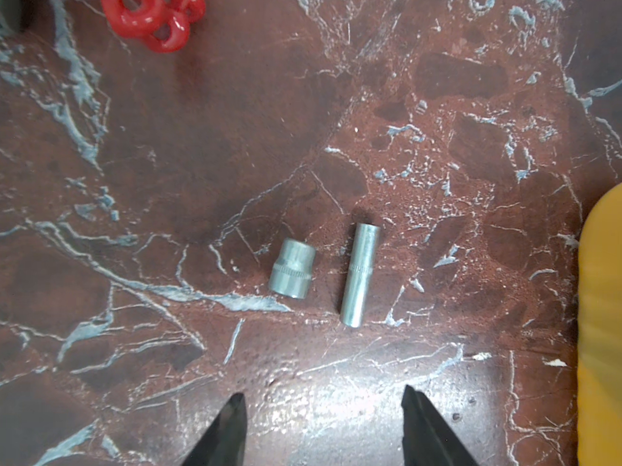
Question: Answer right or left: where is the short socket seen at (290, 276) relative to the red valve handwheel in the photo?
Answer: Right.

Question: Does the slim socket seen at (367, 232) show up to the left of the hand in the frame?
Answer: No.

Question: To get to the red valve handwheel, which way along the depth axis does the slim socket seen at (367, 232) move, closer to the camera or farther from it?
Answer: Closer.

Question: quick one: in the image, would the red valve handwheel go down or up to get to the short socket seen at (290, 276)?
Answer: Down.

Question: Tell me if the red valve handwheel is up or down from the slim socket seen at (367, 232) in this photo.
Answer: Up.

